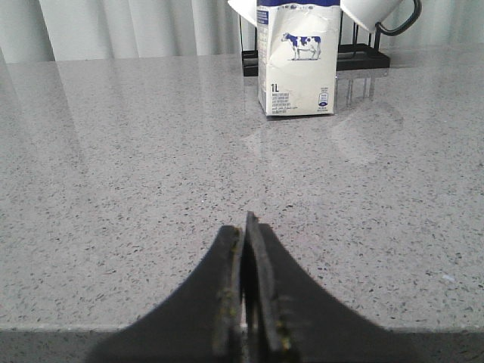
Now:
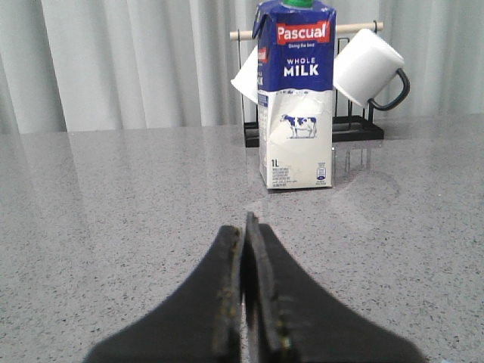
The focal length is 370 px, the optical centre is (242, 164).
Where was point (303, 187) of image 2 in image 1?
[304, 114]
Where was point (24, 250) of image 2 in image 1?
[14, 174]
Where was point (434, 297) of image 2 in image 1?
[437, 217]
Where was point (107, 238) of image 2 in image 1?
[99, 163]
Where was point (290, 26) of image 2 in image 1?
out of view
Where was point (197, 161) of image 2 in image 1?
[192, 90]
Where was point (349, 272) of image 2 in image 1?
[349, 194]
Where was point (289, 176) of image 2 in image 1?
[289, 102]
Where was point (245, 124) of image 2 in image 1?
[243, 53]
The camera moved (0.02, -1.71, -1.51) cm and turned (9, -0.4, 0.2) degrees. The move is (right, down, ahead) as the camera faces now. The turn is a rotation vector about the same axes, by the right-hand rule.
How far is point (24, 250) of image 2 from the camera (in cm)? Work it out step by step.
Same point in image 1: (14, 174)
Lens distortion: small
With the camera's turn undone = (14, 174) rotated by (-9, 0.4, -0.2) degrees = (14, 234)
Shift in y = 234 − 250 = -16 px
Pixels from centre = 234 − 164 = 70 px
Depth = (focal length × move down − pixels from centre × move ahead) ÷ shift = (370 × (-1.71) − 70 × (-1.51)) ÷ (-16) = (-632.7 − (-105.7)) ÷ (-16) = -527 ÷ (-16) = 32.9 cm
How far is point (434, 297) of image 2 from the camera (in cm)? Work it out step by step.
Same point in image 1: (437, 217)
Lens distortion: small
With the camera's turn undone = (437, 217) rotated by (-9, 0.4, -0.2) degrees = (448, 278)
Shift in y = 278 − 297 = -19 px
Pixels from centre = 278 − 164 = 114 px
Depth = (focal length × move down − pixels from centre × move ahead) ÷ shift = (370 × (-1.71) − 114 × (-1.51)) ÷ (-19) = (-632.7 − (-172.14)) ÷ (-19) = -460.56 ÷ (-19) = 24.2 cm
